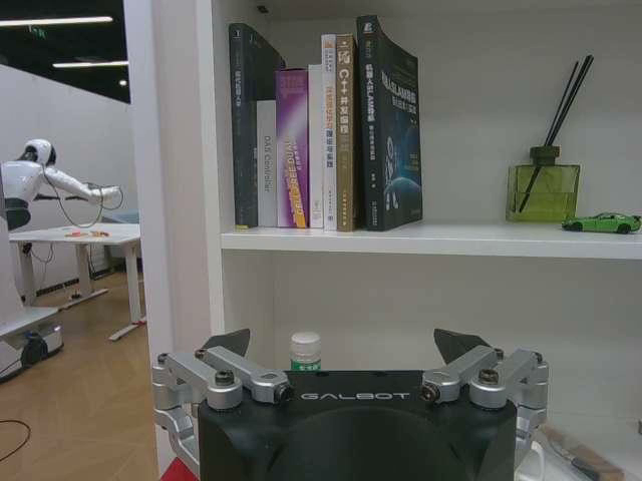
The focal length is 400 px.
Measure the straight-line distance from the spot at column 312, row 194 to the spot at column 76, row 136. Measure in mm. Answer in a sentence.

The distance from the spot at column 312, row 194 to the spot at column 76, row 136 is 4709 mm.

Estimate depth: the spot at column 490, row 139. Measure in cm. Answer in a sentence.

The camera is separated from the spot at column 490, row 139 by 63.3 cm.

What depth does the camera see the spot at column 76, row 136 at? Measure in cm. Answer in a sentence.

The spot at column 76, row 136 has a depth from the camera of 424.3 cm.

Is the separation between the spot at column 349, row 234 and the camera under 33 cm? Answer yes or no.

No.

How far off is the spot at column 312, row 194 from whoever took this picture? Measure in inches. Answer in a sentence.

The z-distance from the camera to the spot at column 312, row 194 is 20.3 in.

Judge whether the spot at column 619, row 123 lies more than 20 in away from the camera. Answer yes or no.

Yes.

